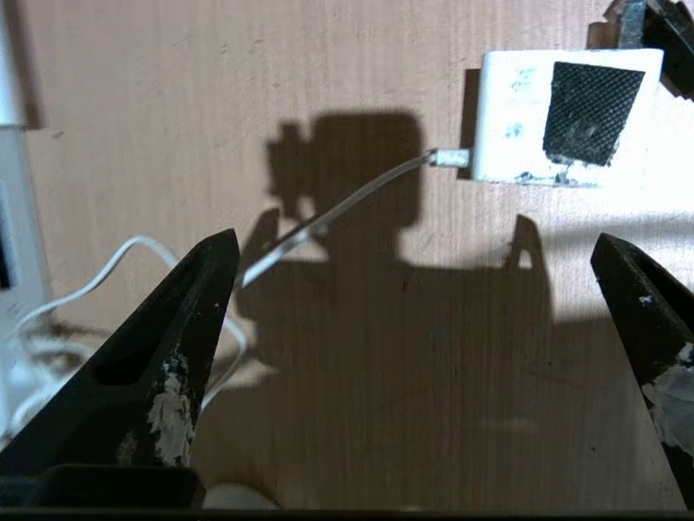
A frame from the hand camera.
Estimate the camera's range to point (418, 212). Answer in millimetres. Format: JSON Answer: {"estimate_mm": 193}
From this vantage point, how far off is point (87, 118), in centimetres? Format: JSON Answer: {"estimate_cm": 24.2}
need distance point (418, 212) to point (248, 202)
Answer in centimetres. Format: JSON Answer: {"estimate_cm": 7.8}
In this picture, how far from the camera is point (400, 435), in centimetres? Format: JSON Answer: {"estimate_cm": 21.2}
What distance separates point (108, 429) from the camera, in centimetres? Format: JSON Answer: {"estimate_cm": 6.6}
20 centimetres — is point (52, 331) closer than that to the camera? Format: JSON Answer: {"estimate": false}
